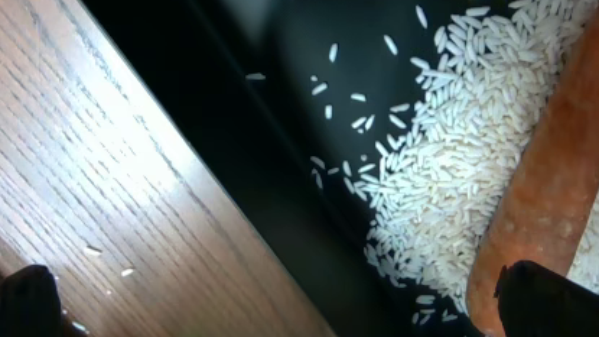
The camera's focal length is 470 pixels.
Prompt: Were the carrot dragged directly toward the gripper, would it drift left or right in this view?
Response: Left.

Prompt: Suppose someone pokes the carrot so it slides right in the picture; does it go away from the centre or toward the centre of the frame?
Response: Away from the centre.

